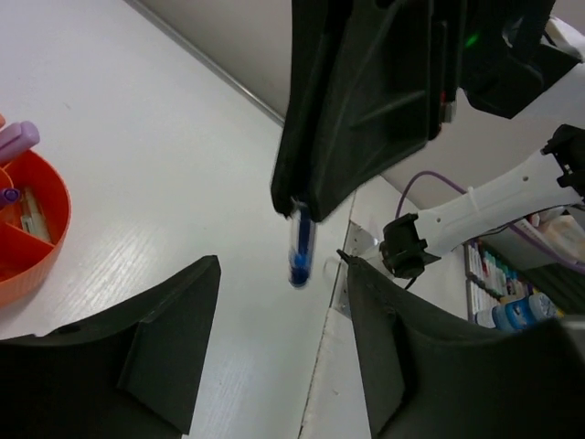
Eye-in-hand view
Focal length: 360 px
> Report the depth value at the point at 38,77. Answer in a sentence.
The image puts the point at 38,77 at a depth of 47.6 cm.
> How much farther into the scene does the point at 370,240 lie than the point at 366,375? Answer in a sentence.
The extra depth of the point at 370,240 over the point at 366,375 is 60.1 cm.
> I'm trying to figure out if the point at 65,277 or the point at 444,39 is closer to the camera. Which? Answer in a sentence.
In the depth comparison of the point at 65,277 and the point at 444,39, the closer one is the point at 444,39.
> please estimate depth for the point at 409,273
Answer in a sentence.
The estimated depth of the point at 409,273 from the camera is 55.7 cm.
